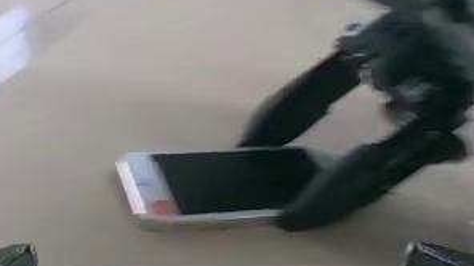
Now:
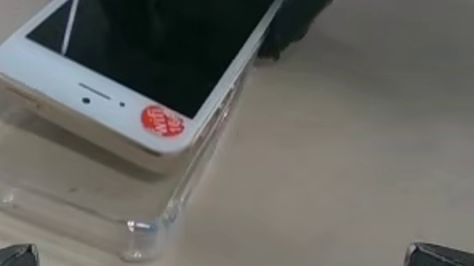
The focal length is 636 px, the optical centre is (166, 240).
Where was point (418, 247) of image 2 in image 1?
on the gripper
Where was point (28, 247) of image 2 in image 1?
on the gripper
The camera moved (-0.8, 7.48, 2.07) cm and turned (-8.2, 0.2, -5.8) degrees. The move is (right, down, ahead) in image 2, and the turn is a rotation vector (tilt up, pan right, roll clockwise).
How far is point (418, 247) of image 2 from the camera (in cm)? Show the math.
Match in image 1: it moves with the camera, so can't triangulate
Depth ≈ 10.2 cm
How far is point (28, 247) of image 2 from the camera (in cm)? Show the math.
Match in image 1: it moves with the camera, so can't triangulate
Depth ≈ 10.5 cm
